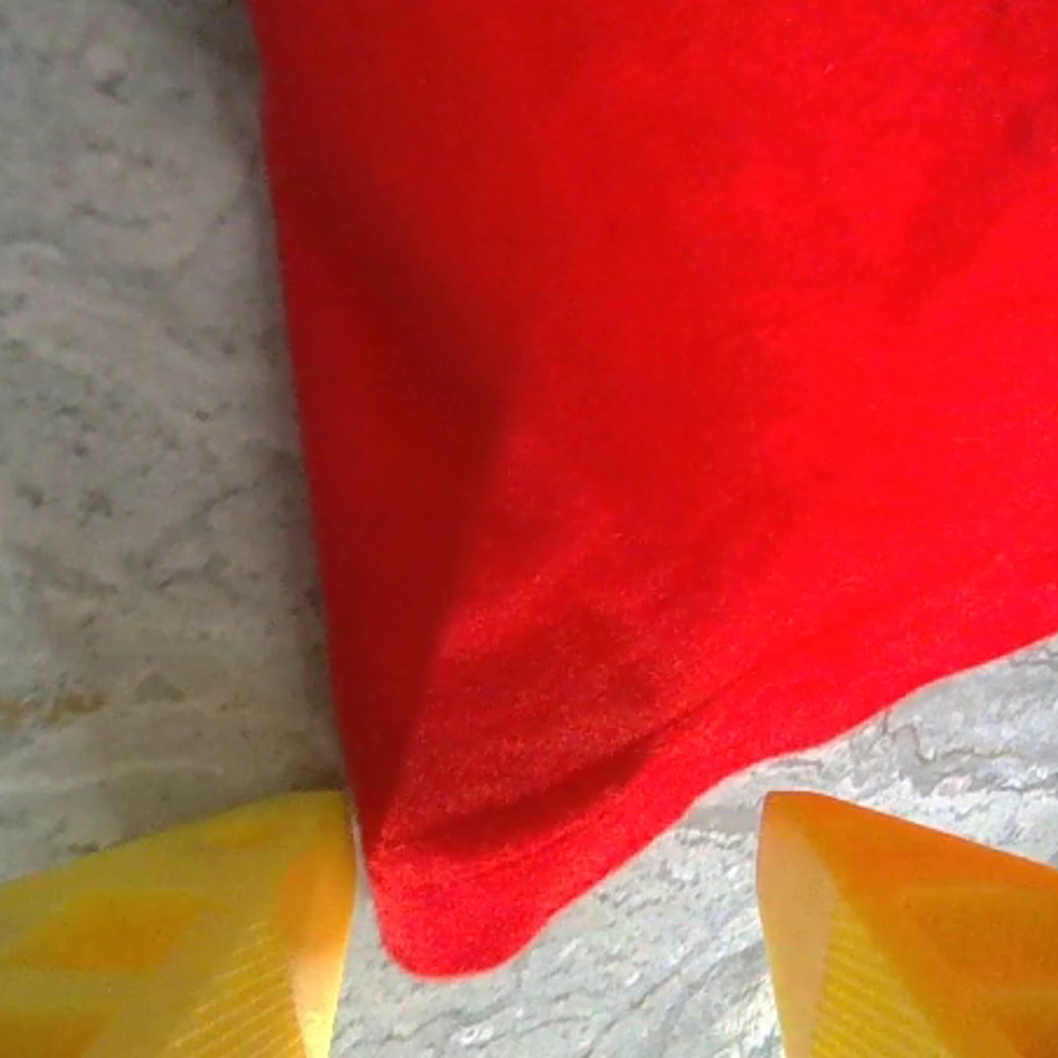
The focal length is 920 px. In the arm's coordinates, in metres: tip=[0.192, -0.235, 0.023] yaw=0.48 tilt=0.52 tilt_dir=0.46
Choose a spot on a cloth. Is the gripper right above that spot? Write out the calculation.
Cloth: at (782, 319)
Spot straight below the gripper: (529, 807)
Gap right in the image ≈ 0.029 m
Gap up in the image ≈ 0.049 m
Image right, in the arm's axes = (cos(yaw), sin(yaw)) = (cos(0.48), sin(0.48)) = (0.887, 0.462)
Image up, in the arm's axes = (-sin(yaw), cos(yaw)) = (-0.462, 0.887)
Move = gap right * image right + gap up * image up = 0.029 * (0.887, 0.462) + 0.049 * (-0.462, 0.887) = (0.003, 0.057) m
New position = tip + move = (0.192, -0.235) + (0.003, 0.057) = (0.195, -0.178) m
Distance to move = sqrt(0.003^2 + 0.057^2) = 0.057 m
Lined up (within 0.02 m)? 0.057 >= 0.02, so no
